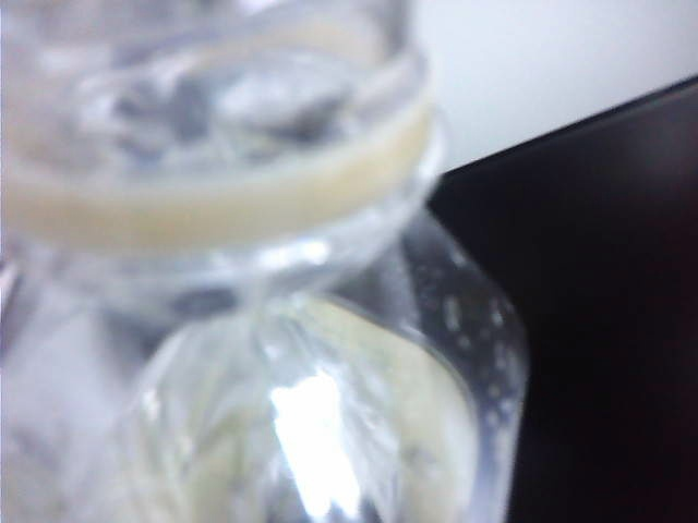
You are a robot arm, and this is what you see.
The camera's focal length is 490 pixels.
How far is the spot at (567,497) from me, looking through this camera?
7.8 in
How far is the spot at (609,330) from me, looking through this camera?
7.6 in
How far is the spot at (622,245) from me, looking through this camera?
7.5 in
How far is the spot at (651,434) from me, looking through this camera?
7.4 in
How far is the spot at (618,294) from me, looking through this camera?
7.6 in
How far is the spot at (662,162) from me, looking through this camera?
7.3 in
